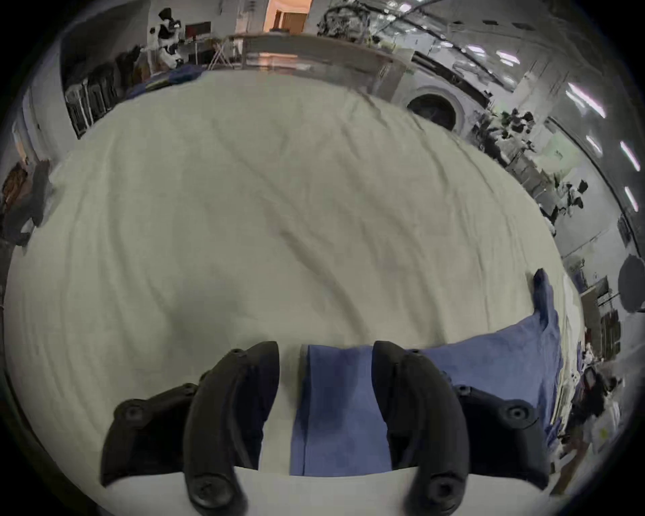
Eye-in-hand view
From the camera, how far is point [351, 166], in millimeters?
Maybe 218 mm.
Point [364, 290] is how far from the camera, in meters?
It's about 0.151 m away.
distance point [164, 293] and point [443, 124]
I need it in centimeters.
Around 147.2 cm.
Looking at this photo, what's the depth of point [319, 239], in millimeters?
The camera is 161 mm from point [319, 239].
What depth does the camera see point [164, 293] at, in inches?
Around 4.3 in.
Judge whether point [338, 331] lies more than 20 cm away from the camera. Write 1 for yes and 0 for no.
0
